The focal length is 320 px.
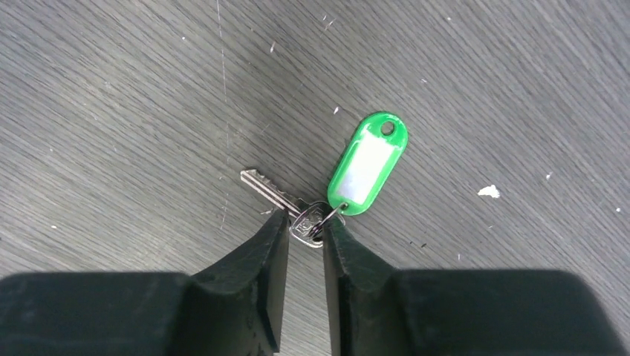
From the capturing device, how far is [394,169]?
14.3cm

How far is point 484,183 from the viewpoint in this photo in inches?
5.82

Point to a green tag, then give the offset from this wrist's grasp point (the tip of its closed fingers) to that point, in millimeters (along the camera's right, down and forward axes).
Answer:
[368, 163], offset (27, -26, -16)

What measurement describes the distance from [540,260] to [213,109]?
0.179m

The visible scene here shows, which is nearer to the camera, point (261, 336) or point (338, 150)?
point (261, 336)

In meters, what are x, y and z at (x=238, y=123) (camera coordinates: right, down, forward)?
(-0.030, -0.024, 0.132)

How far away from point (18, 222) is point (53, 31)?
0.293 feet

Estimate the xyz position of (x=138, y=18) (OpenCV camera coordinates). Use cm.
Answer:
(-6.3, -5.9, 11.5)

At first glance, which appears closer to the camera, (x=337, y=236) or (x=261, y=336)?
(x=261, y=336)

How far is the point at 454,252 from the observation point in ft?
0.533

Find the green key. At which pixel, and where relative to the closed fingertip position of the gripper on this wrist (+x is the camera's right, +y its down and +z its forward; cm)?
[286,202], offset (-0.8, -0.9, -0.3)

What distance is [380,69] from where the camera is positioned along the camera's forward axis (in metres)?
0.126

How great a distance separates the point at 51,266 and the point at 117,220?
0.045 metres

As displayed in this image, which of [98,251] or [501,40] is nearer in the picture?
[501,40]

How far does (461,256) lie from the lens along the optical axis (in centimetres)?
16.4

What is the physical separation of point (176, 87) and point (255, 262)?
7.9 cm

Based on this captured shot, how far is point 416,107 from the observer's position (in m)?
0.132

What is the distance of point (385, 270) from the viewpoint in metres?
0.082

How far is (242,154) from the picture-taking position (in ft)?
0.450
